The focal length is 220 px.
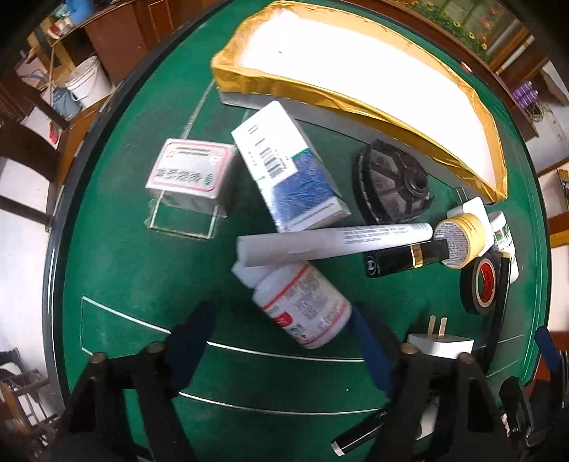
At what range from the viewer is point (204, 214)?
5.40 inches

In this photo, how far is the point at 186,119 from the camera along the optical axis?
0.148 m

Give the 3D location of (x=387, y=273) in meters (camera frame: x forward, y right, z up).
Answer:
(0.127, 0.067, -0.019)

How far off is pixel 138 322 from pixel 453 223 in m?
0.235

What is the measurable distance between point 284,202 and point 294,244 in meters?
0.024

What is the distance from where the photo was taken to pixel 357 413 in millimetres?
122

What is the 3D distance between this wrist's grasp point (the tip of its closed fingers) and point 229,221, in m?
0.060

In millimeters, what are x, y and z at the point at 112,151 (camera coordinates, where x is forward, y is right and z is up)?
(137, -149, 82)

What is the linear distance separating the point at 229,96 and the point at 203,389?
0.216 metres

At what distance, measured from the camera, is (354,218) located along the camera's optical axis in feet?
0.481

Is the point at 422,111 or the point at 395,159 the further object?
the point at 422,111

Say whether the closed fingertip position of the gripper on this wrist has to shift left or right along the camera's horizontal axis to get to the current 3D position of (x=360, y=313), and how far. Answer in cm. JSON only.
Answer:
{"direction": "right", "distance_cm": 4.0}

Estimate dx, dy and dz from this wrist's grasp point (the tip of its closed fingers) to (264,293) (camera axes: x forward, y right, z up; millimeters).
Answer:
(-27, -8, 11)

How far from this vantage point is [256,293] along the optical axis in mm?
107

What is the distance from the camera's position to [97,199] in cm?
12.9

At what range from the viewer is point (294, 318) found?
4.04 inches

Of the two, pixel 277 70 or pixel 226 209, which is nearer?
pixel 226 209

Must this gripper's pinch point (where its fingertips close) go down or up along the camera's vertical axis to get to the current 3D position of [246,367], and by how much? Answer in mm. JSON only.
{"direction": "down", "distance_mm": 44}

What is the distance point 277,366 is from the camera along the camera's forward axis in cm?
12.4

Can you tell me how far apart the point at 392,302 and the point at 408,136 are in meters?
0.121

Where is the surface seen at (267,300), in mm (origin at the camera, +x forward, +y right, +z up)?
(104, -7, -27)

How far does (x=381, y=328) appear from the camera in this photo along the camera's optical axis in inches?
3.39

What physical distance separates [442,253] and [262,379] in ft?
0.515

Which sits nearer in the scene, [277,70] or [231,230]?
[231,230]

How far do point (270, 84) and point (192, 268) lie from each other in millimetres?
131
